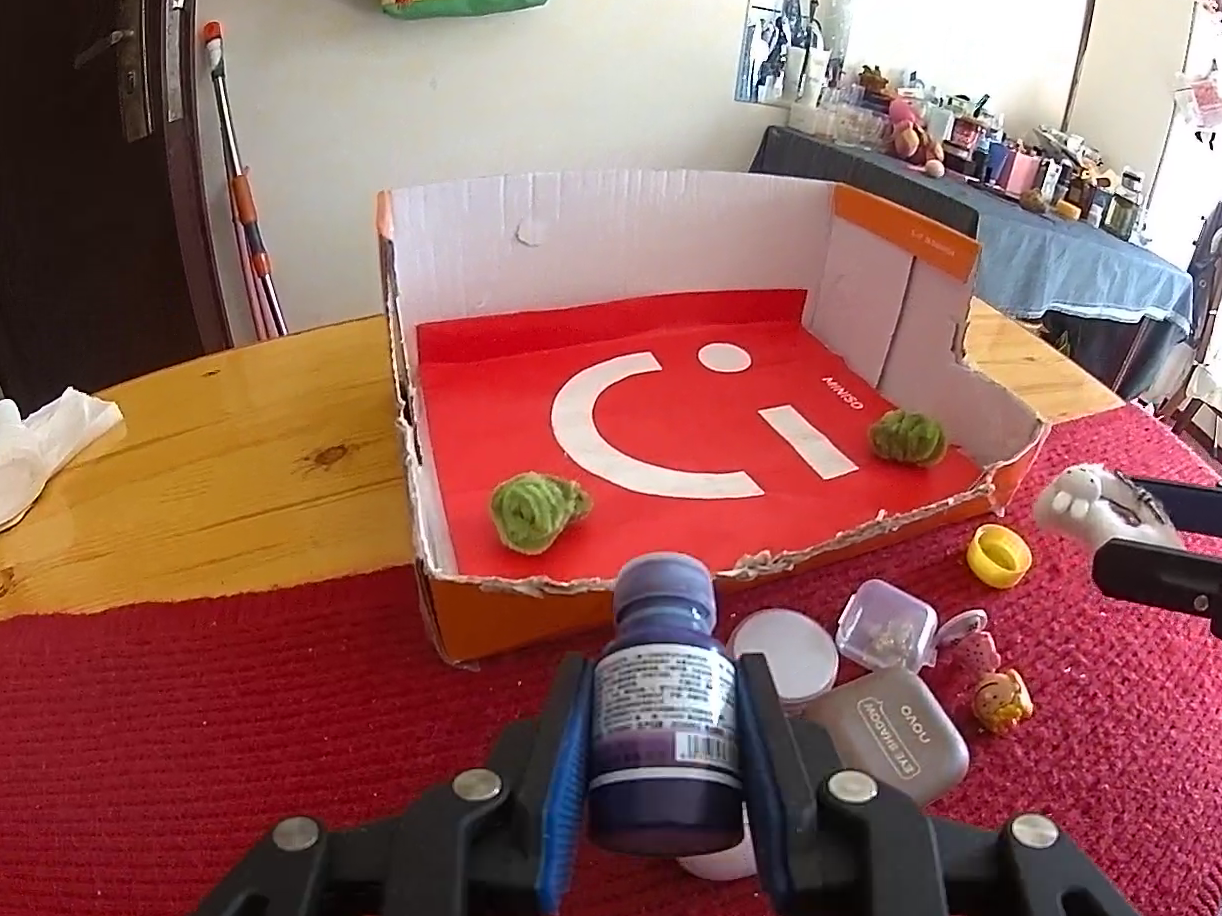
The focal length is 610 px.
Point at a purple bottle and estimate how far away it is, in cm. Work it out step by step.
Position in the image: (663, 704)
Edges: (592, 708), (735, 708)
Size in pixels = 735 - 592 = 143 px
Actual size ≈ 2.5 cm
Distance from the camera = focal length × actual size / size in pixels = 610 × 2.5 / 143 = 10.7 cm
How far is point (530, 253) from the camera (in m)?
0.30
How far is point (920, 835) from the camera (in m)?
0.07
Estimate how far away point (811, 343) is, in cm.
37.8
